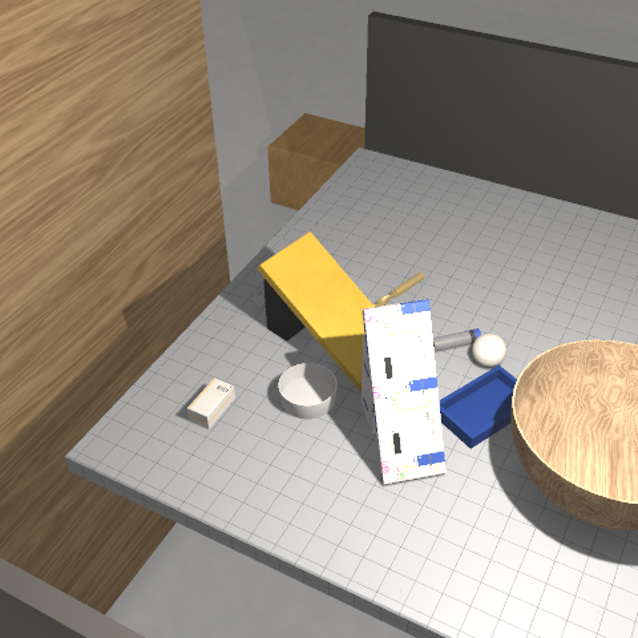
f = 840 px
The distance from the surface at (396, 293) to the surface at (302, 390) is 22 cm.
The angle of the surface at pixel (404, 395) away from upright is 32 degrees.
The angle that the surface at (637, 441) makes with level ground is 43 degrees.
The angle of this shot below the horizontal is 42 degrees.
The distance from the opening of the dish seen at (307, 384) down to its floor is 2 cm.
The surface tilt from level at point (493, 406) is 0 degrees.
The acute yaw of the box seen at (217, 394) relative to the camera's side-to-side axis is 61 degrees.
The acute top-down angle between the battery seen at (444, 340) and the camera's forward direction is 75 degrees.
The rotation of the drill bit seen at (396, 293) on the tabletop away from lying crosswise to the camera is 44 degrees.
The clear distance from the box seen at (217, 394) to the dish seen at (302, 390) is 5 cm.
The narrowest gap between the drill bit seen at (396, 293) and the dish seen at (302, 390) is 13 cm.
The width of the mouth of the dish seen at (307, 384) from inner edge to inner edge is 7 cm.
